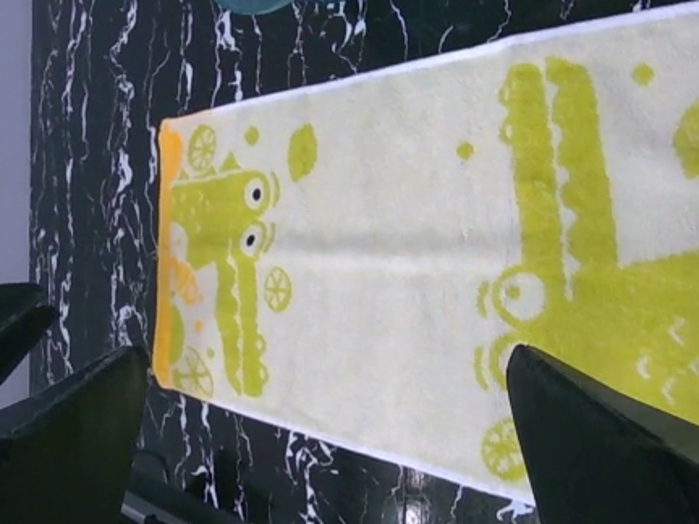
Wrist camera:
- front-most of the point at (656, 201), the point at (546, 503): the point at (546, 503)
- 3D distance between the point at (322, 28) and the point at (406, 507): 0.320 m
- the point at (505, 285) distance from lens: 0.341 m
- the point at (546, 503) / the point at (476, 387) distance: 0.229 m
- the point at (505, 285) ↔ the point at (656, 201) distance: 0.085 m
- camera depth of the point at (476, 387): 0.351 m
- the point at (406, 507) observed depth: 0.387 m
